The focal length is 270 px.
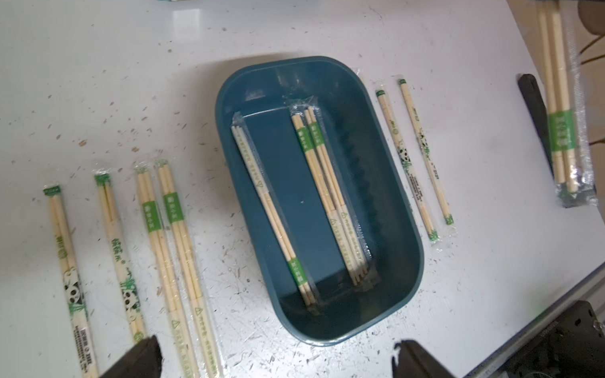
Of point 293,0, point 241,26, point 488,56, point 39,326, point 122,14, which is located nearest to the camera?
point 39,326

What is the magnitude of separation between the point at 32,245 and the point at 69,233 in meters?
0.027

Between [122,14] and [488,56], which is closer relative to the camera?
[122,14]

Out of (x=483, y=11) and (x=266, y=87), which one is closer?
(x=266, y=87)

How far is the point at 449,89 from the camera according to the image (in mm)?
439

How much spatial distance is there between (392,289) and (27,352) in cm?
32.6

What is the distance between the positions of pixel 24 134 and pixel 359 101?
1.056ft

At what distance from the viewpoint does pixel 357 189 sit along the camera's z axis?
1.082 feet

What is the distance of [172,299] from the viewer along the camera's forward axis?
23.5cm

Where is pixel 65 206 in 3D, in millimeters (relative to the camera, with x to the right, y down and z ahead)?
(-214, 15, 222)

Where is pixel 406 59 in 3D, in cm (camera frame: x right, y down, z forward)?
(15.0, -17.7, 41.7)

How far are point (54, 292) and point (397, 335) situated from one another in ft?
1.147

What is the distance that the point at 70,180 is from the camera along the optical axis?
0.227m

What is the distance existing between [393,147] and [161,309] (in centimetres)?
32.7

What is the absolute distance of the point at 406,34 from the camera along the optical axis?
1.408 ft

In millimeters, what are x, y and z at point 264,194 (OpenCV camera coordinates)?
(-42, 6, 289)

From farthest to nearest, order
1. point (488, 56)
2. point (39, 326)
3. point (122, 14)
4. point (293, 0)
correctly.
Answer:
point (488, 56) → point (293, 0) → point (122, 14) → point (39, 326)

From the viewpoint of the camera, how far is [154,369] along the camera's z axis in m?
0.084

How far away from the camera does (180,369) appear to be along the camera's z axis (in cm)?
22.8

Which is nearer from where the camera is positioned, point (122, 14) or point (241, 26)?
point (122, 14)

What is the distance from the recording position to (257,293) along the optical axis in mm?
270

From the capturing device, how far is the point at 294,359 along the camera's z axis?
0.268 meters

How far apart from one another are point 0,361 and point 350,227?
0.331m
